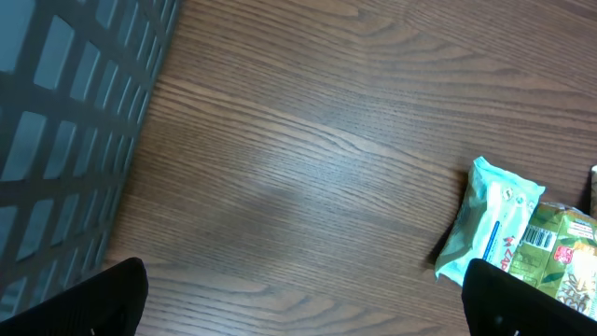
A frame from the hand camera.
### Please report the distance between the lens and the green packet @ 562,254.
Approx. 11.3 inches.

### Relative to where the hand is now, is the green packet @ 562,254 left or right?
Right.

